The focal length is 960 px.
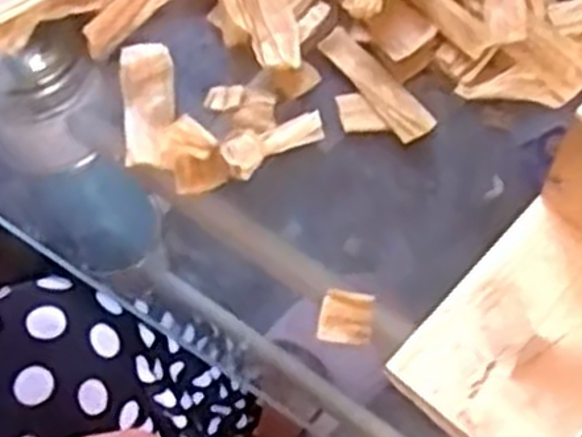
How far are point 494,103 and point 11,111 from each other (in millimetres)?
276

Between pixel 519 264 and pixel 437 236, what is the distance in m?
0.042

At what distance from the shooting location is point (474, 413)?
38.2 cm

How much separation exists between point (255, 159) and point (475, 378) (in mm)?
138

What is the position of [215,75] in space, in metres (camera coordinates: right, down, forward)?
(-0.038, -0.072, 0.485)

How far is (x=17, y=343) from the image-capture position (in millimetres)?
401

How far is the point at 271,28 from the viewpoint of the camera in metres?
0.465

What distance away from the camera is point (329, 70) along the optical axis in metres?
0.466

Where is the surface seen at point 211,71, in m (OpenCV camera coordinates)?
(-0.039, -0.073, 0.483)

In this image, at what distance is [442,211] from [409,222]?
0.66 inches

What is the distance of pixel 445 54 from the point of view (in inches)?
18.20

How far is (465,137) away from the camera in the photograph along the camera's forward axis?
0.453m

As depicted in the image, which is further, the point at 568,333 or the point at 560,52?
the point at 560,52

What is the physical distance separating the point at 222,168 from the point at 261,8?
87mm

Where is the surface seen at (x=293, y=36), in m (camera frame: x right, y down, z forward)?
(0.001, -0.088, 0.466)

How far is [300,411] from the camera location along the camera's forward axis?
0.811 m

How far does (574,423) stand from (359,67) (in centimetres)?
19.4

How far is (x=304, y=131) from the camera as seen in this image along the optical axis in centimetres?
44.1

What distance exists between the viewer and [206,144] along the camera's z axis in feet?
1.440

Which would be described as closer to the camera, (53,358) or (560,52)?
(53,358)
